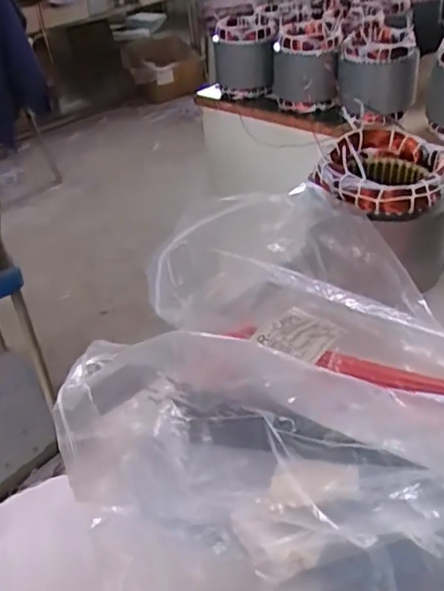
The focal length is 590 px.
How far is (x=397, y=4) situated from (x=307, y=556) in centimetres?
153.4

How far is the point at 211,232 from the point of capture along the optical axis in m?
0.512

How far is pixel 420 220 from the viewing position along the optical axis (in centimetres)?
62.1

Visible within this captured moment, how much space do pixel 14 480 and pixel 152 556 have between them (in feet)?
0.667

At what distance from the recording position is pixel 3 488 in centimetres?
51.2

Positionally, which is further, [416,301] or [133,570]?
[416,301]

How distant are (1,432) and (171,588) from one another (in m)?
1.284

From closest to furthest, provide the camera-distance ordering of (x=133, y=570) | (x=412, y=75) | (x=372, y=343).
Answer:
(x=133, y=570), (x=372, y=343), (x=412, y=75)

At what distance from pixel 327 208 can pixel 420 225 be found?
104mm

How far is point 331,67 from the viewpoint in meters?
1.298

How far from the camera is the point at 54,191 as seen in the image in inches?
103.93

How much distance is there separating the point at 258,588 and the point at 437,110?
3.439 ft

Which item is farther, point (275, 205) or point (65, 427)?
point (275, 205)

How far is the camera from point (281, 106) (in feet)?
4.719

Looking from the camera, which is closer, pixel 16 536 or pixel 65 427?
pixel 65 427

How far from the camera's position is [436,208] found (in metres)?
0.610

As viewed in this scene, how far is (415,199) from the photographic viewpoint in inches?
23.58

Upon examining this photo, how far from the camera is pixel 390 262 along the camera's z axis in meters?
0.588

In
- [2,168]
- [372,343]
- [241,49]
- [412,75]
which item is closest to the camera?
[372,343]

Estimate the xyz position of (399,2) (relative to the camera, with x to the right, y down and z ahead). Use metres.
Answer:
(0.460, -0.758, 1.523)

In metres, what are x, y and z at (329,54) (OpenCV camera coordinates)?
(0.237, -0.533, 1.298)

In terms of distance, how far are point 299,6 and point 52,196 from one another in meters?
1.491

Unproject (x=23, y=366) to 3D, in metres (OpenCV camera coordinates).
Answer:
(-0.521, 0.187, 1.551)
